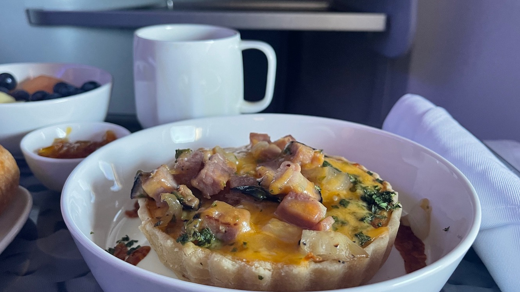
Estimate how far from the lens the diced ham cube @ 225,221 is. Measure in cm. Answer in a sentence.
The camera sees the diced ham cube @ 225,221 at a depth of 24.5 cm.
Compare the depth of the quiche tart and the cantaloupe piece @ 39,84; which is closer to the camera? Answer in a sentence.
Comparing how far the quiche tart and the cantaloupe piece @ 39,84 are from the camera, the nearer is the quiche tart.
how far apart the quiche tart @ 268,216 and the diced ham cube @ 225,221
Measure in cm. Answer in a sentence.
The actual distance between the quiche tart @ 268,216 and the diced ham cube @ 225,221 is close to 2.2 cm.
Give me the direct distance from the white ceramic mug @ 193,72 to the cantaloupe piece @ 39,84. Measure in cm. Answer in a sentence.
A straight line from the white ceramic mug @ 193,72 to the cantaloupe piece @ 39,84 would be 12.7 cm long.
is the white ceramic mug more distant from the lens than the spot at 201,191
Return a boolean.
True
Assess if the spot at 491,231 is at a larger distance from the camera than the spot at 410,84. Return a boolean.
False
